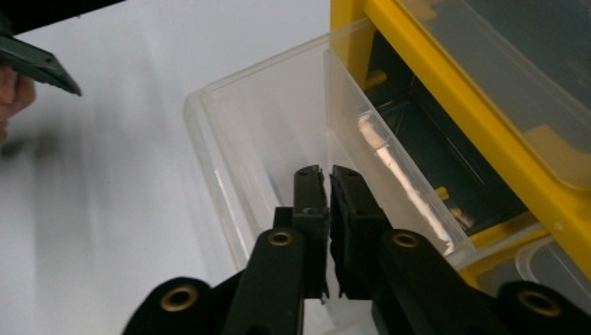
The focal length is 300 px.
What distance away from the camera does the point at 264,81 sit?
6.15 inches

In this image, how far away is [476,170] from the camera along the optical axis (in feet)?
0.64

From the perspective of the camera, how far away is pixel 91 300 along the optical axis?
20.5 cm

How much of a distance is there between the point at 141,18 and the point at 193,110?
0.853 feet

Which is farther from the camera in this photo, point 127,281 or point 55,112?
point 55,112

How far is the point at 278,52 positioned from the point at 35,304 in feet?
0.90

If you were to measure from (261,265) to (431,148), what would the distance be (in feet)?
0.61

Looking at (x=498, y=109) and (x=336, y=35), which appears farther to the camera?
(x=336, y=35)

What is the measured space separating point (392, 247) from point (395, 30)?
10.1 cm

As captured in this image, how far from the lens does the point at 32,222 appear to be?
0.23 m

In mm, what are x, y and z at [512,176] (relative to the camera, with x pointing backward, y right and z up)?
(-102, 74, -3)

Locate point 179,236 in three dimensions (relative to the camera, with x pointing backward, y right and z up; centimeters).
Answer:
(-21.9, -8.4, -5.0)

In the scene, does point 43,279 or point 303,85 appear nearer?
point 303,85

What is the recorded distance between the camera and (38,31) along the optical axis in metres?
0.33

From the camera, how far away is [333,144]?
0.769 ft

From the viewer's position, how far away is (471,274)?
6.66 inches

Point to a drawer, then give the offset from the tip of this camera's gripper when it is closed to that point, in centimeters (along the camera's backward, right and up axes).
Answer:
[279, 140], offset (-13.3, -2.1, 2.8)

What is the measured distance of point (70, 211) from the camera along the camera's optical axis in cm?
23.5
